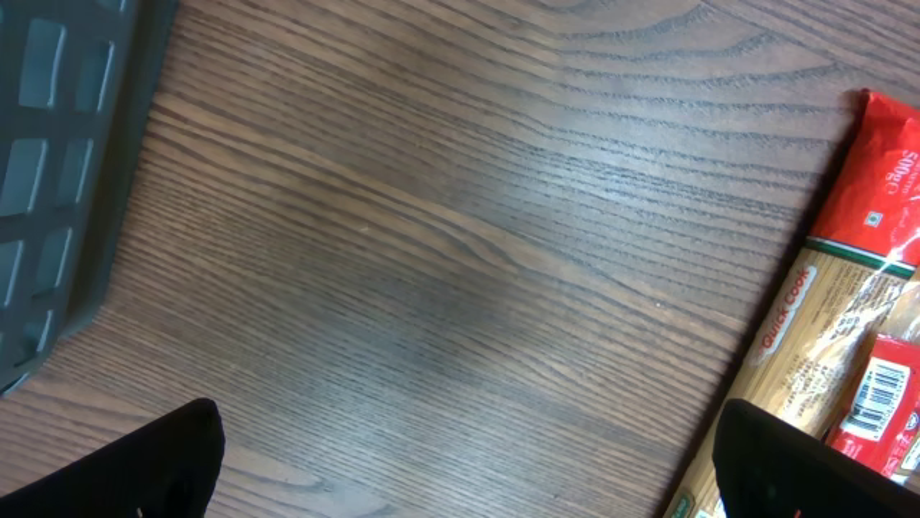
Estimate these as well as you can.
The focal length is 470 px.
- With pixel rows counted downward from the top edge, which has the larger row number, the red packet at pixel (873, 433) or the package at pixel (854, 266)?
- the red packet
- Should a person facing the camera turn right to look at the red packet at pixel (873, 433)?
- no
